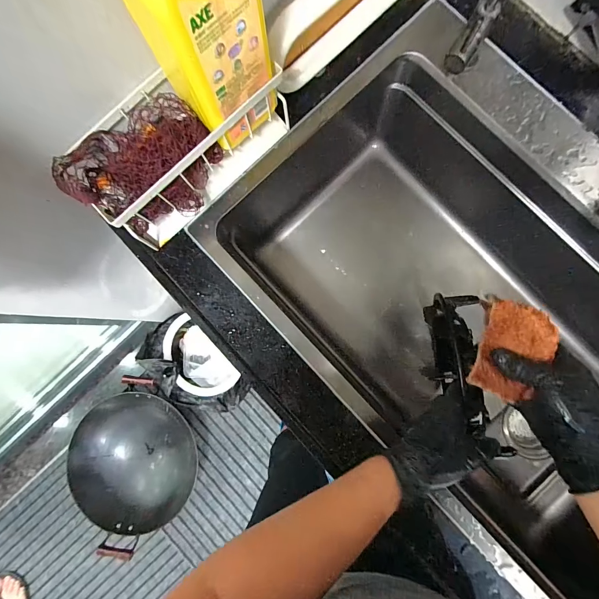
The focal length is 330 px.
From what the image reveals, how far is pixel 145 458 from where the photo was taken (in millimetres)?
1120

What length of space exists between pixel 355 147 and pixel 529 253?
35.0 cm

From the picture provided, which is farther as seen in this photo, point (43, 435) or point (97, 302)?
point (43, 435)

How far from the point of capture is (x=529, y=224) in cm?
53.3

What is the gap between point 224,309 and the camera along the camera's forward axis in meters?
0.413

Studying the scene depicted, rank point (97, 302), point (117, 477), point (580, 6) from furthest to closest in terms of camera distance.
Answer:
point (117, 477), point (97, 302), point (580, 6)

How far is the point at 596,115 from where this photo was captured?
42.3 centimetres

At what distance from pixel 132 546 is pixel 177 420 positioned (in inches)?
16.88

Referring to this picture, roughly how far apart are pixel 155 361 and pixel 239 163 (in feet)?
2.117

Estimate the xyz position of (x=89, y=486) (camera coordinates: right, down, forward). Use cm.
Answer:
(-65.3, 58.3, 102.3)

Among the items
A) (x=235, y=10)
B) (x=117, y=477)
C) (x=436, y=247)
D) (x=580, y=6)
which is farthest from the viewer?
(x=117, y=477)

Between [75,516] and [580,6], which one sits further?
[75,516]

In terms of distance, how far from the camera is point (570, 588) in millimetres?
509

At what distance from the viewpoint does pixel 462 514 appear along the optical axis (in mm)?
380

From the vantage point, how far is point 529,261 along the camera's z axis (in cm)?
55.2

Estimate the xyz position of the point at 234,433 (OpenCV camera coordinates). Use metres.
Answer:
(-0.226, 0.465, 1.139)

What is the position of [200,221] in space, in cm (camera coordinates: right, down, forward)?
(-12.9, -10.1, 42.7)

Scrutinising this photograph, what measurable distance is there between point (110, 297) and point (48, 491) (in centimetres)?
86.9

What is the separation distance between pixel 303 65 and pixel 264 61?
0.492ft

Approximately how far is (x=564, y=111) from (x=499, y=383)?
360 millimetres

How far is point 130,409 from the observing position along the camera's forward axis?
3.677ft

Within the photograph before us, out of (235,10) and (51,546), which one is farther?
(51,546)

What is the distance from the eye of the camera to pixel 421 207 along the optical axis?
0.620m
